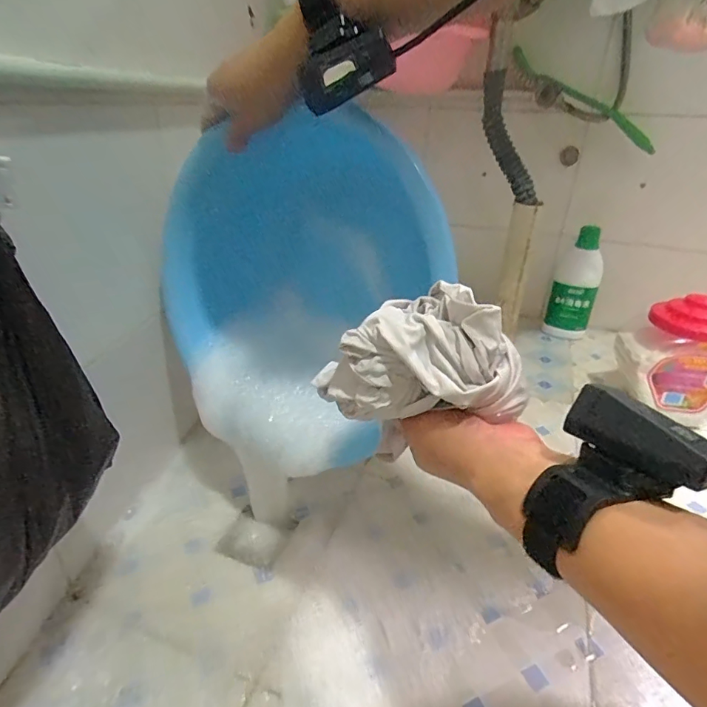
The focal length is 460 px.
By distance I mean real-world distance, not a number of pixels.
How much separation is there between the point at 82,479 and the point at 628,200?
1060mm

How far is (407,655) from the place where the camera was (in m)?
0.45

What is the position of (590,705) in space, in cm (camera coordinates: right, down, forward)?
(21.9, 32.6, 42.2)

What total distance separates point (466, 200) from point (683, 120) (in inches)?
16.53

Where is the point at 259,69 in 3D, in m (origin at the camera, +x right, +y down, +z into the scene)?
(-0.086, -0.260, 0.417)

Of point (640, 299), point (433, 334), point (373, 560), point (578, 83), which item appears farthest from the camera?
point (640, 299)

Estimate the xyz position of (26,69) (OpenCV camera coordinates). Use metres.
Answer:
(-0.258, -0.225, 0.360)

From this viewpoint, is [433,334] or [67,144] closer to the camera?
[433,334]

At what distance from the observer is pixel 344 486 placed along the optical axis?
638 mm

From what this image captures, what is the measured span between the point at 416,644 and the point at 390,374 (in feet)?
1.05

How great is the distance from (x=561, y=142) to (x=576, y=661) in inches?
36.59

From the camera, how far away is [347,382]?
33.3cm

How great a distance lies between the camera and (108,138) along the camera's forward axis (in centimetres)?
48.3

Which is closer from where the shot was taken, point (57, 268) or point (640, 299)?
point (57, 268)

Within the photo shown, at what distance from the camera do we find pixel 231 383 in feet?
1.78

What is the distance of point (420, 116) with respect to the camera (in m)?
0.92

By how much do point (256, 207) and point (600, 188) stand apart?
2.532 ft

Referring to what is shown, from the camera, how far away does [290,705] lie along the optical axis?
0.41 m

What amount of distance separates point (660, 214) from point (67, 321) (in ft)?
3.54

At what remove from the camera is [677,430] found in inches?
8.82

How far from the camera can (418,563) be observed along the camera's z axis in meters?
0.55

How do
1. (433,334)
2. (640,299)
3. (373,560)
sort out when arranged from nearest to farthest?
(433,334), (373,560), (640,299)

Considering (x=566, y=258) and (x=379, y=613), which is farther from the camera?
(x=566, y=258)
